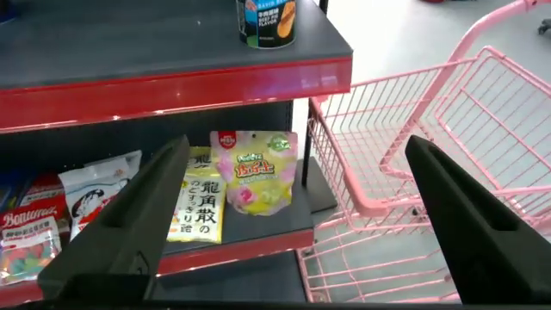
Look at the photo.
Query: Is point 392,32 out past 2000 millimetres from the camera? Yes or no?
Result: Yes.
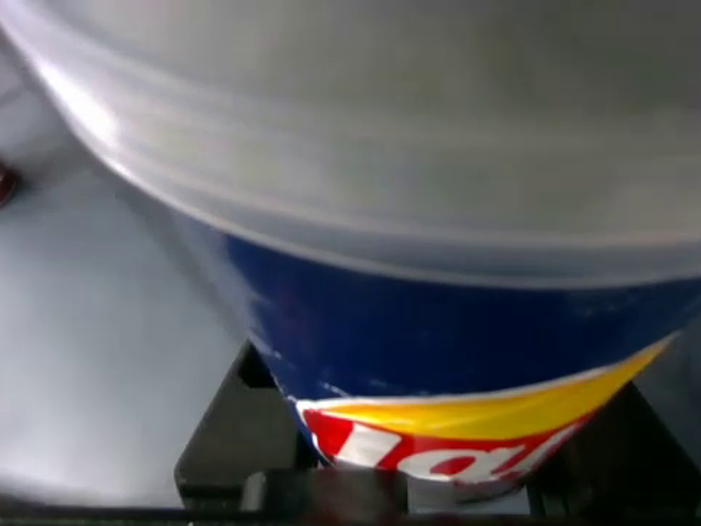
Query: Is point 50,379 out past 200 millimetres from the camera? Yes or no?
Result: Yes.
